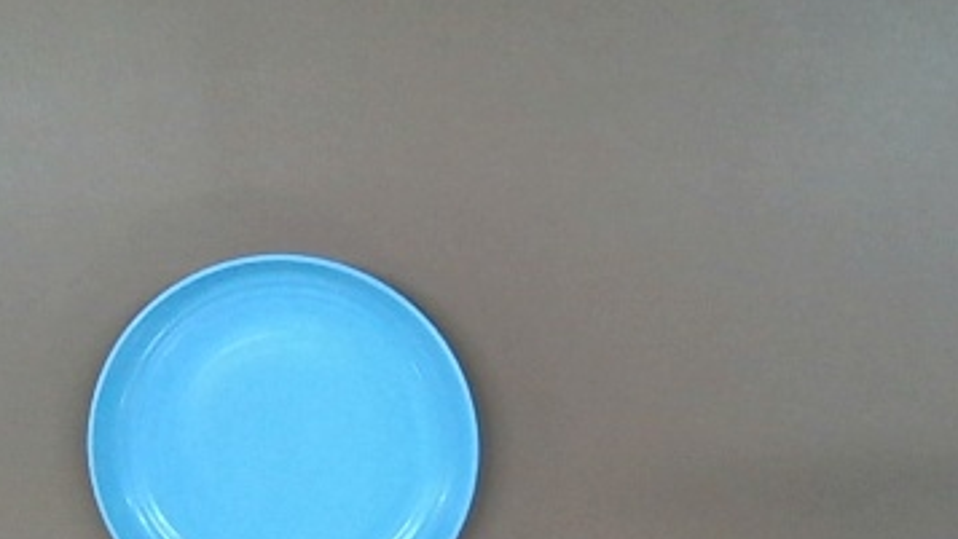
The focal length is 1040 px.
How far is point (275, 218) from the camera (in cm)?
53.6
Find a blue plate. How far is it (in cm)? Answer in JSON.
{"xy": [280, 425], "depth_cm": 54.7}
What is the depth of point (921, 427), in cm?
54.7
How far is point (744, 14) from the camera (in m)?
0.515
